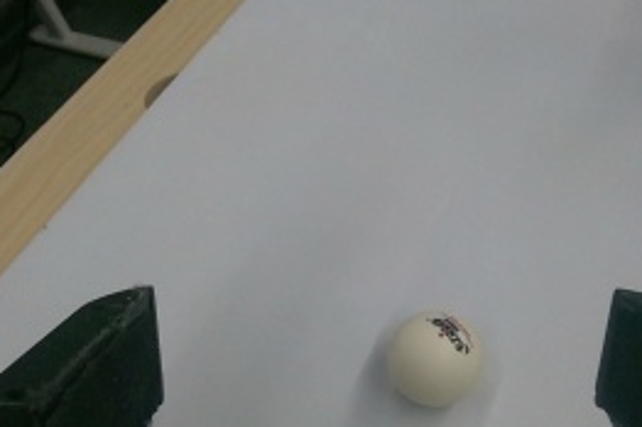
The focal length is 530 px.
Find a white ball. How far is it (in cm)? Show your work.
Location: (434, 347)
Edges: (401, 326), (467, 392)
Apparent span = sqrt((467 - 401)^2 + (392 - 326)^2) = 93 px
Physical span: about 3.8 cm
Depth = focal length * physical span / apparent span = 530 * 3.8 / 93 = 21.7 cm
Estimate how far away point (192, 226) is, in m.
0.32
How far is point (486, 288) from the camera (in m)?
0.27
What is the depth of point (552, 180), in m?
0.30
